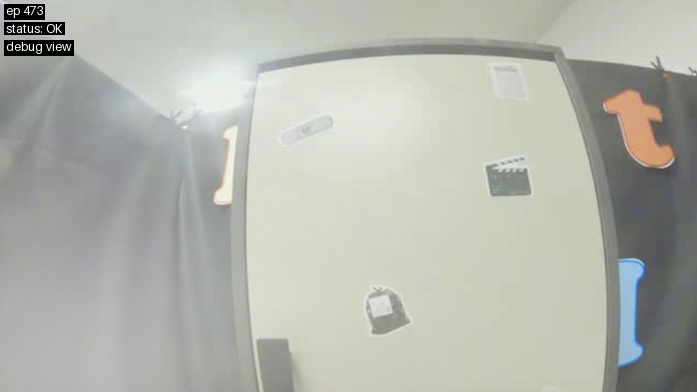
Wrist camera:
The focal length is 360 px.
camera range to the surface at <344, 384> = 27.0 centimetres
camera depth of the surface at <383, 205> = 31.2 centimetres
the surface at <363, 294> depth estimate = 29.2 centimetres
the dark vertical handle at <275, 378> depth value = 26.5 centimetres
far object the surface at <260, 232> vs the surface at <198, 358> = the surface at <198, 358>
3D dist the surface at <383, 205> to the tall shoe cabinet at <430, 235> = 5.0 centimetres
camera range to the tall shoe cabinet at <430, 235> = 29.6 centimetres
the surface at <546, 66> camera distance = 33.0 centimetres
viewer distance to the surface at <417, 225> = 30.1 centimetres
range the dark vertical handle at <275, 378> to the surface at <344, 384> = 6.3 centimetres
